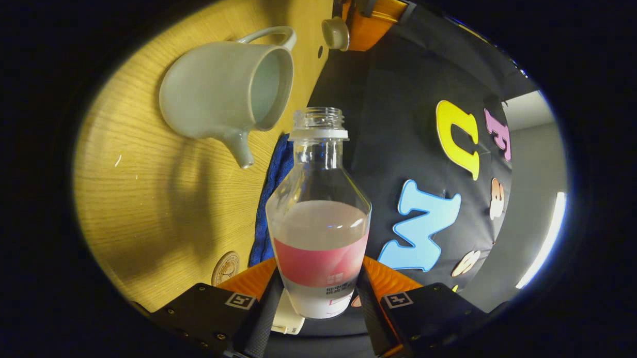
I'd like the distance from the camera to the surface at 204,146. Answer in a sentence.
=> I'd estimate 0.150 metres.
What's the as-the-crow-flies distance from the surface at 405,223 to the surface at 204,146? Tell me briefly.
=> Approximately 0.529 metres.
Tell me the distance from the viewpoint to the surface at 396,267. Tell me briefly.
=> Looks like 0.443 metres.
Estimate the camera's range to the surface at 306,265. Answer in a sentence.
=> It's about 0.071 metres away.
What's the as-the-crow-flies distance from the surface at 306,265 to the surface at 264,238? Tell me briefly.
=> About 0.286 metres.
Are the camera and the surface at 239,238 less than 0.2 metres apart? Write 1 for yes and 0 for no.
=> 0
